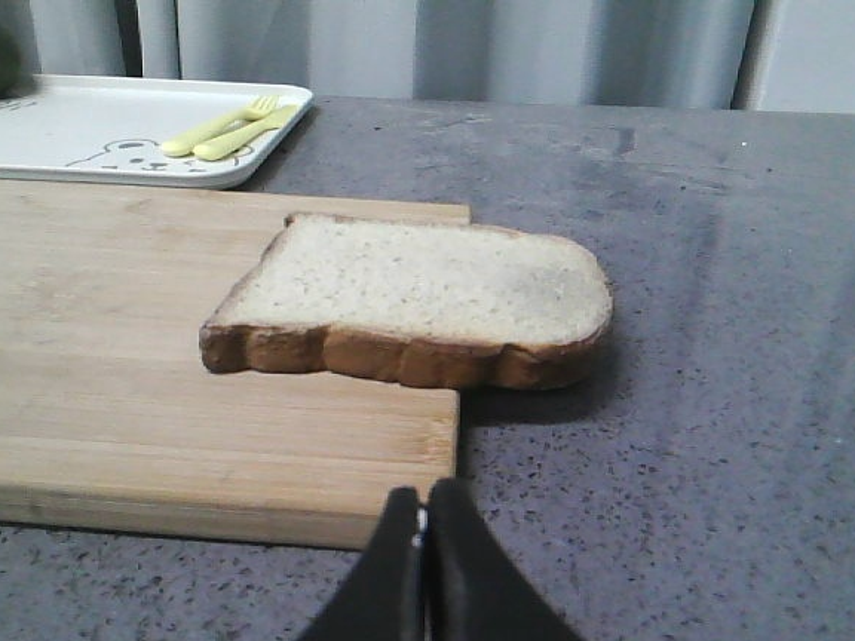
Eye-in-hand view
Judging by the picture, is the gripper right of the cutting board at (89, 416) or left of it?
right

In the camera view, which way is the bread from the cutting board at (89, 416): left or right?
right

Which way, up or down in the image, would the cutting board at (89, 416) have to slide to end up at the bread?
up

